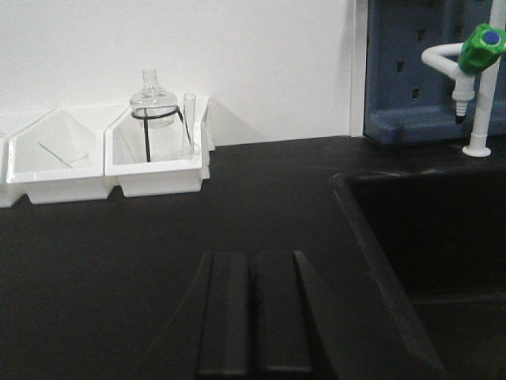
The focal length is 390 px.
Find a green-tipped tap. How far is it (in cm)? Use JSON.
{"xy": [484, 47], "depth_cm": 43.0}
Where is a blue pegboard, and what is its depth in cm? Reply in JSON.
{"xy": [409, 106], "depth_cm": 79.8}
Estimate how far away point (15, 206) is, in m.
0.646
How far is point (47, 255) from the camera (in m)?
0.519
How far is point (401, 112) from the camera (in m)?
0.789
